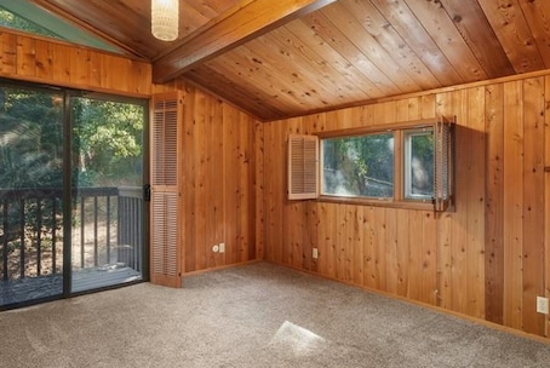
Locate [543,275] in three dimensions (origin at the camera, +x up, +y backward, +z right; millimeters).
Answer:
(-712, -2722, 2094)

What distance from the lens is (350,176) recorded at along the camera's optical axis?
430cm

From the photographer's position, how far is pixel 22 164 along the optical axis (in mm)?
3659

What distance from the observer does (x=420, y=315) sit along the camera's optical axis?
3236 mm

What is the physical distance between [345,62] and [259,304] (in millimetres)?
2466

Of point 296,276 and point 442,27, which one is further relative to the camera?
point 296,276

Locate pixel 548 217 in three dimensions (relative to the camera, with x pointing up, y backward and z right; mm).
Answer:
(-257, -2691, 2112)

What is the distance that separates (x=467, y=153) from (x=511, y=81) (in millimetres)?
667

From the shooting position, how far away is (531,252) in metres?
2.78

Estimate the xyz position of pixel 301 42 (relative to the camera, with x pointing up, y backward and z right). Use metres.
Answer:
(1.27, -3.22, 0.24)

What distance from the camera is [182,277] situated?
14.7 ft

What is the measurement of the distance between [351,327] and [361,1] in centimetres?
254

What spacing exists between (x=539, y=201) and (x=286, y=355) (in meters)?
2.26

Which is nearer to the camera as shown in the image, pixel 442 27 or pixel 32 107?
pixel 442 27

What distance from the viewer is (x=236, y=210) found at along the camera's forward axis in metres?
5.17

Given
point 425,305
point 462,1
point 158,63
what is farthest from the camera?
point 158,63

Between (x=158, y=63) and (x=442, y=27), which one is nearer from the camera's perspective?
(x=442, y=27)

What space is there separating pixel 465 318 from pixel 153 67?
4.25 m

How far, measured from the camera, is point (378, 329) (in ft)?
9.69

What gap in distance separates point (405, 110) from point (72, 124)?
11.4 ft

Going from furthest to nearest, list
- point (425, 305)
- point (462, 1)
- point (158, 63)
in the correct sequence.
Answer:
1. point (158, 63)
2. point (425, 305)
3. point (462, 1)

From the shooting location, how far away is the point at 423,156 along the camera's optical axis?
3565 millimetres

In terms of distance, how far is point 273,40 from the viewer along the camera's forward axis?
3.33 meters
